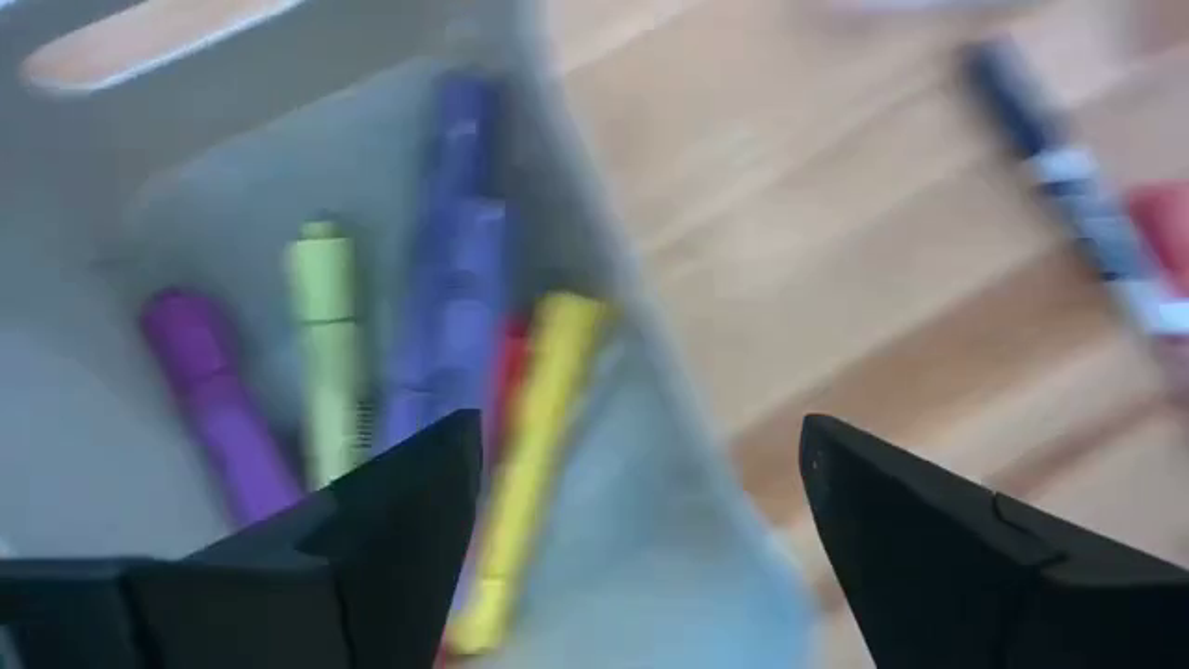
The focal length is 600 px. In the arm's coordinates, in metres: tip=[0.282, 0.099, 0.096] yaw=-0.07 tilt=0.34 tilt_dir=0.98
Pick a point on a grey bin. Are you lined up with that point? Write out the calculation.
Grey bin: at (171, 170)
Going straight down, the gripper lands at: (587, 385)
Error right in the picture ≈ -0.119 m
Error up in the picture ≈ 0.064 m
Picture right, in the arm's axes = (cos(yaw), sin(yaw)) = (cos(-0.07), sin(-0.07)) = (0.998, -0.070)
Picture up, in the arm's axes = (-sin(yaw), cos(yaw)) = (0.070, 0.998)
Move = error right × picture right + error up × picture up = -0.119 × (0.998, -0.070) + 0.064 × (0.070, 0.998) = (-0.114, 0.072) m
Goal = tip + move = (0.282, 0.099) + (-0.114, 0.072) = (0.168, 0.171) m
Distance to move = √((-0.114)² + 0.072²) = 0.135 m
Lined up (within 0.02 m)? 0.135 ≥ 0.02, so no
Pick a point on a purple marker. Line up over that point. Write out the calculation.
Purple marker: at (182, 324)
Going straight down, the gripper lands at: (587, 385)
Error right in the picture ≈ -0.114 m
Error up in the picture ≈ 0.020 m
Picture right, in the arm's axes = (cos(yaw), sin(yaw)) = (cos(-0.07), sin(-0.07)) = (0.998, -0.070)
Picture up, in the arm's axes = (-sin(yaw), cos(yaw)) = (0.070, 0.998)
Move = error right × picture right + error up × picture up = -0.114 × (0.998, -0.070) + 0.020 × (0.070, 0.998) = (-0.112, 0.028) m
Goal = tip + move = (0.282, 0.099) + (-0.112, 0.028) = (0.170, 0.127) m
Distance to move = √((-0.112)² + 0.028²) = 0.115 m
Lined up before moving (within 0.02 m)? 0.115 ≥ 0.02, so no
